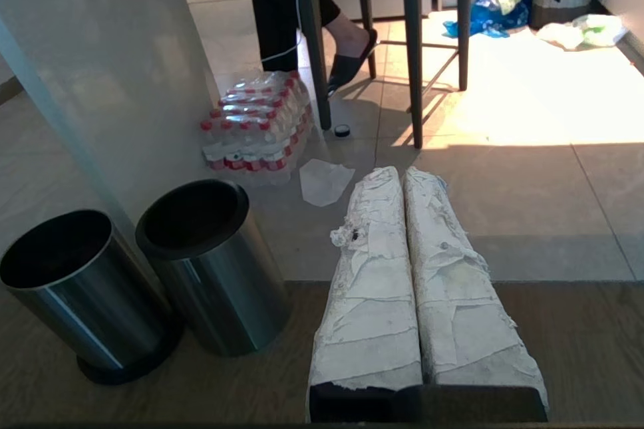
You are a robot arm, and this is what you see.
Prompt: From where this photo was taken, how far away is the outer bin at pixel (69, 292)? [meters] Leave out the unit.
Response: 0.728

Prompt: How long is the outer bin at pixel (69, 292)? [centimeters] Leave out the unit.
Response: 37.0

